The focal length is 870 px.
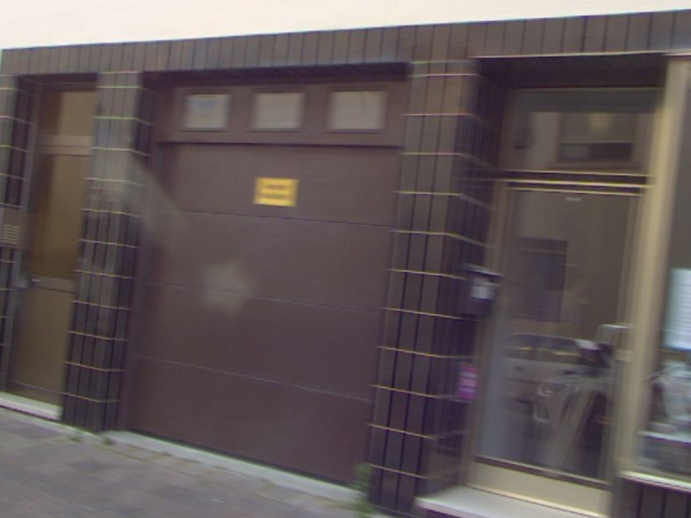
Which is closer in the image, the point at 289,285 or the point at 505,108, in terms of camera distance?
the point at 505,108

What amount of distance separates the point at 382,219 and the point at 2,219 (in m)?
3.78

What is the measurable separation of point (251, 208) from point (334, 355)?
1.33 meters

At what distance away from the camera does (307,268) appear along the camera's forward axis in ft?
21.1

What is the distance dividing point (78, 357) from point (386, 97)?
3.29 meters

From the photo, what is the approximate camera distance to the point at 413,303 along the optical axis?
18.6ft

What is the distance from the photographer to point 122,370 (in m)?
7.16

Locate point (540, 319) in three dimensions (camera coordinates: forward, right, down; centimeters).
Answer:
(766, 171, 51)

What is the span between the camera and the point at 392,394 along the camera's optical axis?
567 centimetres

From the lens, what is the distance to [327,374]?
628cm

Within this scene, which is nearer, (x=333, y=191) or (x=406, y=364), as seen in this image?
(x=406, y=364)

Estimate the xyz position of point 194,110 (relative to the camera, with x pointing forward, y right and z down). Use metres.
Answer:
(7.54, -1.32, -1.24)

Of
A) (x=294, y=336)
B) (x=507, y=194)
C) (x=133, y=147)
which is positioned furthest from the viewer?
(x=133, y=147)

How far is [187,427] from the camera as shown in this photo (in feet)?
22.5

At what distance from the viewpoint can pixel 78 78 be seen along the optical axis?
7425 mm

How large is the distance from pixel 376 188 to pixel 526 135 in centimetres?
148

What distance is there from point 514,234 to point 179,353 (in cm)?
283

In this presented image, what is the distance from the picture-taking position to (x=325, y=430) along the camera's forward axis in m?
6.24

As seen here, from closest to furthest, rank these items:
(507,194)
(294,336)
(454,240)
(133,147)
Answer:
(454,240), (507,194), (294,336), (133,147)

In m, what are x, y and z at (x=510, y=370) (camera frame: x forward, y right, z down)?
(7.00, 1.33, 0.87)

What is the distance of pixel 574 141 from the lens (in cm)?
804

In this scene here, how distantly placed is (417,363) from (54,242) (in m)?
4.48
